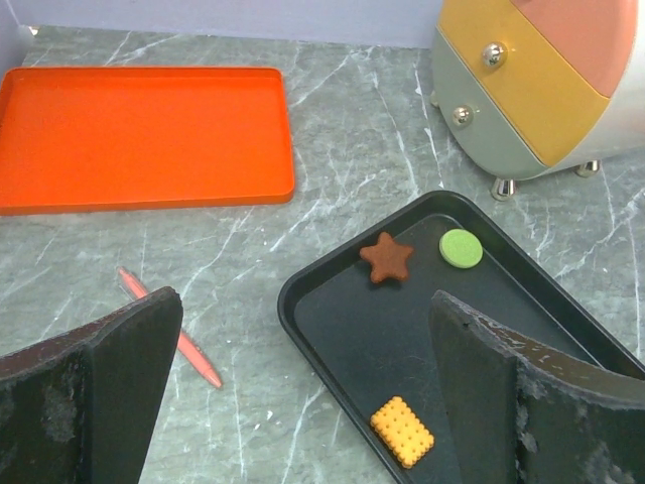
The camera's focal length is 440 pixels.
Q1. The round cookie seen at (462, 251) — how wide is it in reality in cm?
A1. Around 4.3 centimetres across.

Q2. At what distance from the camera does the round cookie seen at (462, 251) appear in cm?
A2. I'd estimate 44.3 centimetres.

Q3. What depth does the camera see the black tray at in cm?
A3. I'd estimate 40.3 centimetres.

